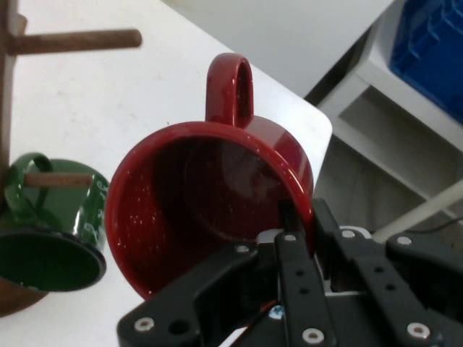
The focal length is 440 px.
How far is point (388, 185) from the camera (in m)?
1.601
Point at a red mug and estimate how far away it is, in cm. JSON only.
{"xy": [201, 186], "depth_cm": 25.3}
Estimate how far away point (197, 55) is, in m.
0.656
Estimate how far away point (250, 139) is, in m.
0.172
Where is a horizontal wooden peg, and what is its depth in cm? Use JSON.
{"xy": [56, 43], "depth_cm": 20.4}
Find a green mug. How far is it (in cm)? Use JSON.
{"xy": [52, 227], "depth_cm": 29.8}
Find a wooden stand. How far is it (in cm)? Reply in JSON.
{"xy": [17, 298], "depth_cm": 38.0}
